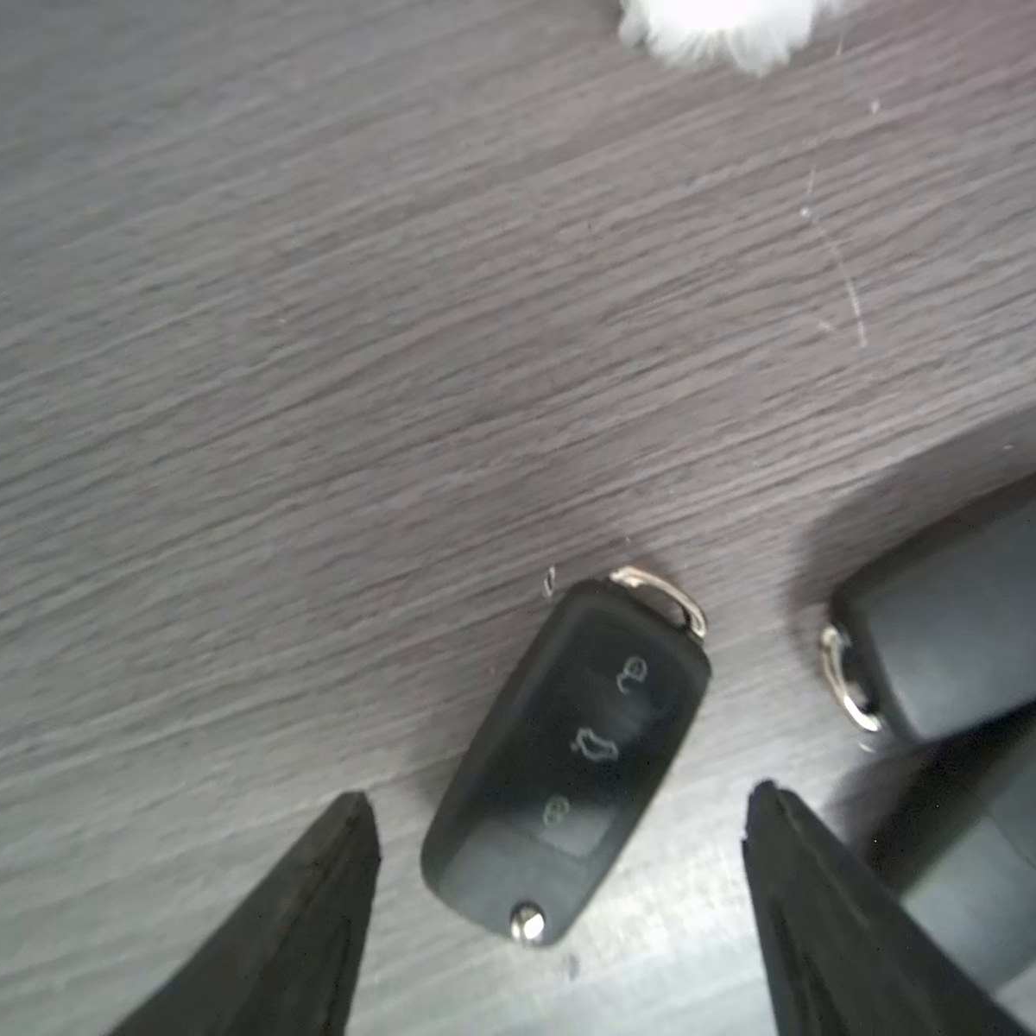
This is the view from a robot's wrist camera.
estimated width of the black car key - 3 centimeters
the worktop distance to camera - 11 centimeters
the black car key @ (564, 763) ↔ the worktop @ (161, 360) distance - 10 centimeters
